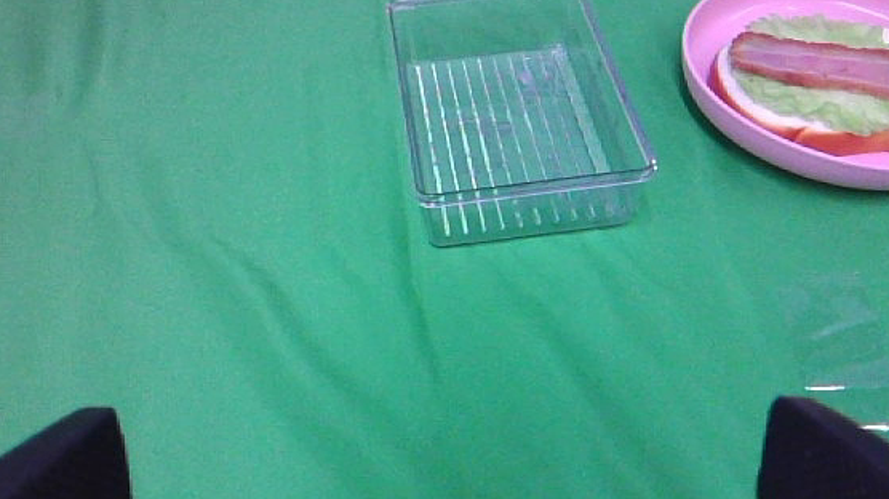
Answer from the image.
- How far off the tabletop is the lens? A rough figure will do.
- The camera is at 354 millimeters.
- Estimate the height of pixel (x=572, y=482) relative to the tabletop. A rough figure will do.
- It's 0 millimeters up.
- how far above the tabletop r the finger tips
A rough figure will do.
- The tips are 241 millimeters up.
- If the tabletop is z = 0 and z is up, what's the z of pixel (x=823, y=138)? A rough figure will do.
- It's 19 millimeters up.
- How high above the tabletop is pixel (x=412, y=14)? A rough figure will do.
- It's 33 millimeters up.
